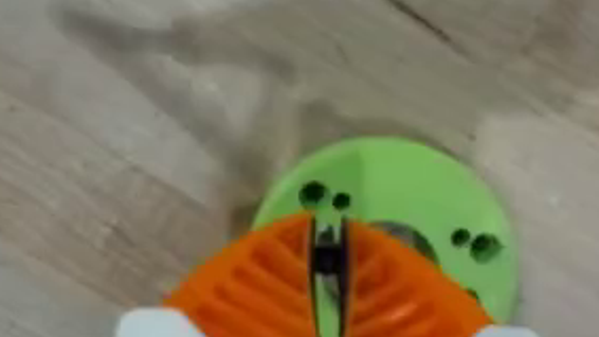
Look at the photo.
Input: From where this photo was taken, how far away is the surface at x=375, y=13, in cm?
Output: about 26.2 centimeters
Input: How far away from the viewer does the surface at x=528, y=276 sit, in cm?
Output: about 27.2 centimeters
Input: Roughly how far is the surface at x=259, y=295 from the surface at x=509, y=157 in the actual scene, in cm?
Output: about 13.2 centimeters
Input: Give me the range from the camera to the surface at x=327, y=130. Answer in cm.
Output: about 26.5 centimeters
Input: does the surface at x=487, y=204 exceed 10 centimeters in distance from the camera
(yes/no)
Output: yes
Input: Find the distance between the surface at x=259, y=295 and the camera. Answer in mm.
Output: about 169 millimeters
